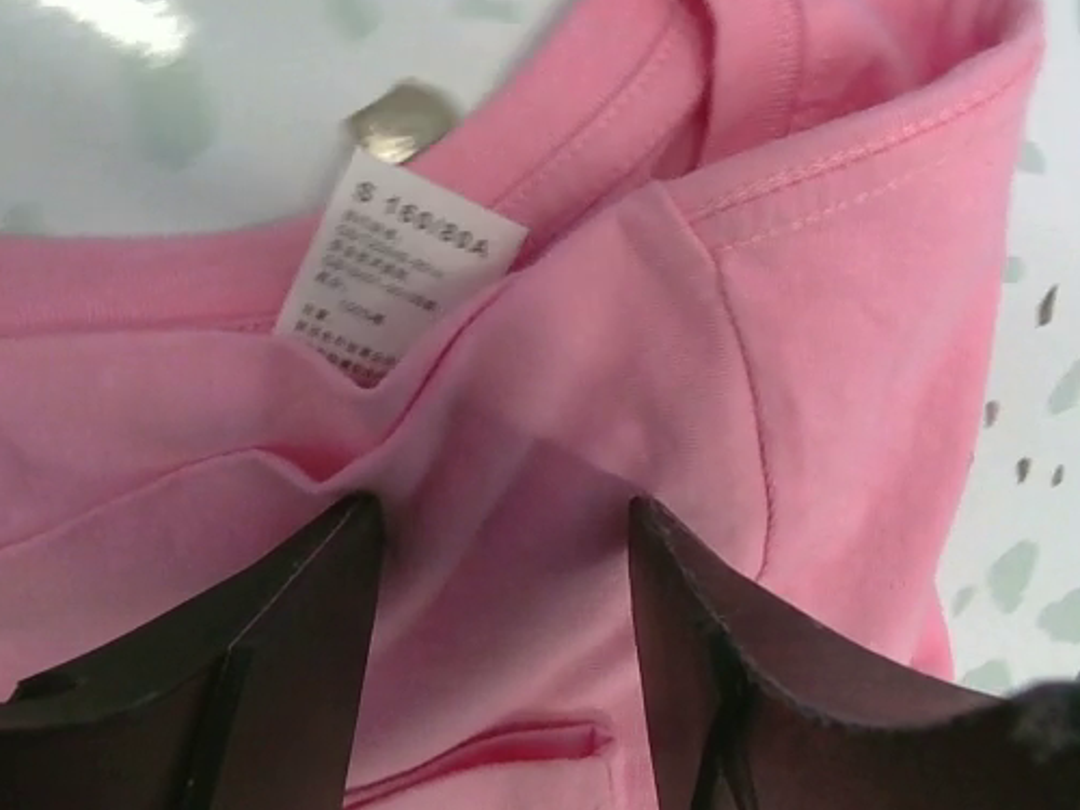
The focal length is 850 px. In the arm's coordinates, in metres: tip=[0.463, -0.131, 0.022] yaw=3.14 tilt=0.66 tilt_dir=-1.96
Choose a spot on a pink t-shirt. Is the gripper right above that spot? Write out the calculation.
Pink t-shirt: at (752, 154)
Where the gripper would land: (500, 515)
Error right in the picture ≈ 0.041 m
Error up in the picture ≈ 0.062 m
Picture right, in the arm's axes = (cos(yaw), sin(yaw)) = (cos(3.14), sin(3.14)) = (-1.000, 0.002)
Picture up, in the arm's axes = (-sin(yaw), cos(yaw)) = (-0.002, -1.000)
Move = error right × picture right + error up × picture up = 0.041 × (-1.000, 0.002) + 0.062 × (-0.002, -1.000) = (-0.041, -0.062) m
Goal = tip + move = (0.463, -0.131) + (-0.041, -0.062) = (0.422, -0.193) m
Length of the move = √((-0.041)² + (-0.062)²) = 0.074 m
Lined up (within 0.02 m)? 0.074 ≥ 0.02, so no
